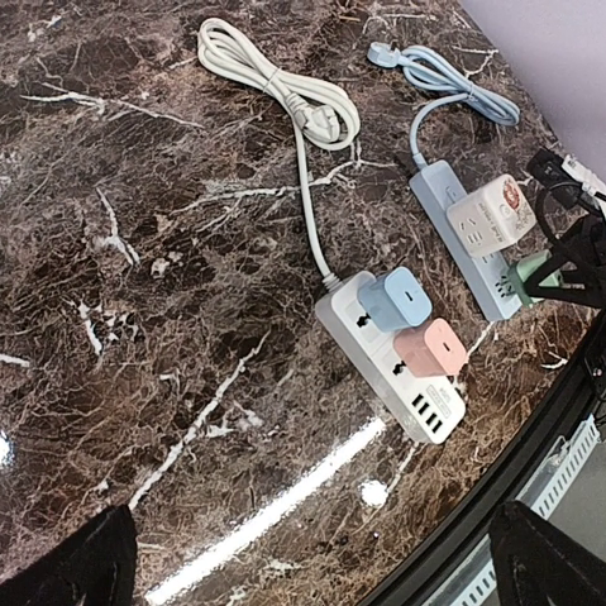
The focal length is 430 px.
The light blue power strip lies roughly 36.8 centimetres from the fingertips.
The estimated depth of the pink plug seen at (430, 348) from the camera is 30.7 centimetres.
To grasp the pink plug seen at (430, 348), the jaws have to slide right.
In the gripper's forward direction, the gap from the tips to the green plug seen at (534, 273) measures 28.3 centimetres.
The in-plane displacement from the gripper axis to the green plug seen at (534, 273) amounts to 20.5 centimetres right and 3.4 centimetres down.
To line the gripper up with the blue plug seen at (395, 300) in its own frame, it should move 5.8 centimetres right and 3.3 centimetres down.
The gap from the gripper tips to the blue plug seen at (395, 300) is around 22.6 centimetres.
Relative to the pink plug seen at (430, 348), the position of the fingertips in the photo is lower.
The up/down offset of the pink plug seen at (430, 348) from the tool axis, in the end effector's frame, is 6.6 centimetres down.
